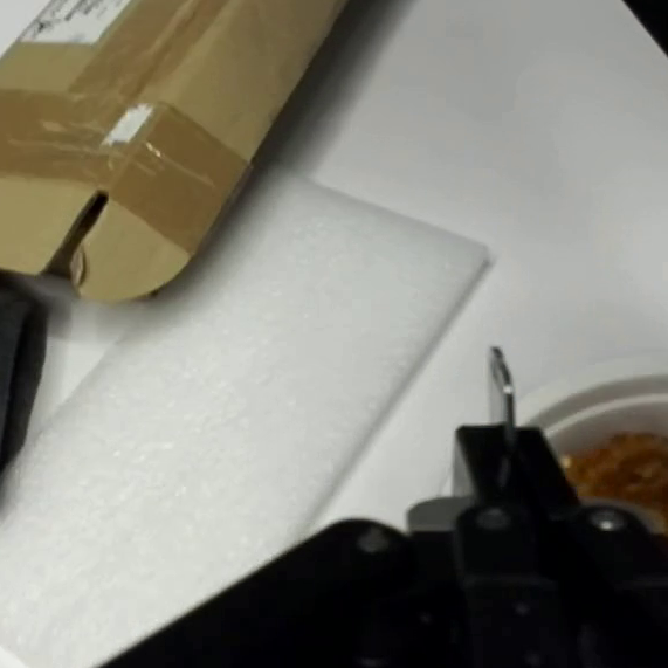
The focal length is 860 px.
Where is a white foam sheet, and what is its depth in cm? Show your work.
Position in the image: (190, 455)
Edges: (21, 660), (397, 215)
Size in the image = √((397 − 21)² + (660 − 215)²) = 583 px
Physical size ≈ 23.1 cm
Depth = focal length × physical size ÷ size in the image = 860 × 23.1 ÷ 583 = 34.1 cm
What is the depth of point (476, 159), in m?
0.40
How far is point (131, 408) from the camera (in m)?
0.34
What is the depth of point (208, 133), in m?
0.36
